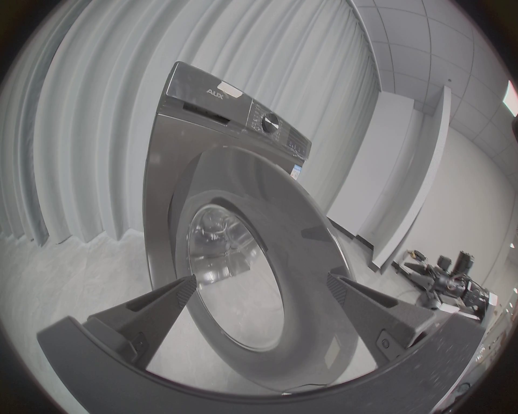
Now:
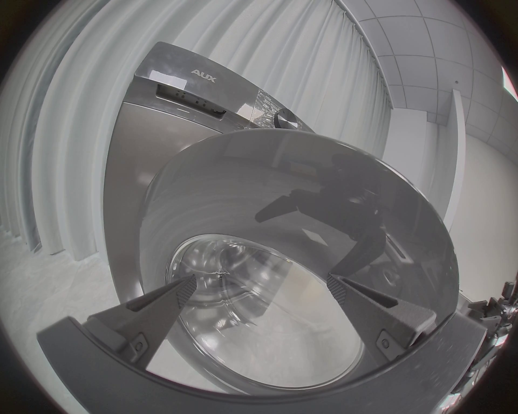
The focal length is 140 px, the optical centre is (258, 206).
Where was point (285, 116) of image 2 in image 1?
[270, 118]
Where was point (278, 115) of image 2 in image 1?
[265, 118]
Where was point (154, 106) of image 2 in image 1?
[182, 118]
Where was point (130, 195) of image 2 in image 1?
[166, 178]
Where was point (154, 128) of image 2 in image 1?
[183, 133]
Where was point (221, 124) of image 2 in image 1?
[226, 129]
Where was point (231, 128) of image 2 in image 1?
[233, 131]
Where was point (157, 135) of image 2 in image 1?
[185, 138]
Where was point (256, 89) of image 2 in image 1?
[250, 100]
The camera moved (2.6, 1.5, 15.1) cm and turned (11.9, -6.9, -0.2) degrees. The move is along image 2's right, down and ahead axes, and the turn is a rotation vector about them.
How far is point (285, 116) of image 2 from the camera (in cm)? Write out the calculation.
In image 1: (270, 118)
Lens distortion: too large to triangulate
Depth ~ 26.5 cm
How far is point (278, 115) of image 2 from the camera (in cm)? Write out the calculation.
In image 1: (265, 118)
Lens distortion: too large to triangulate
Depth ~ 25.7 cm
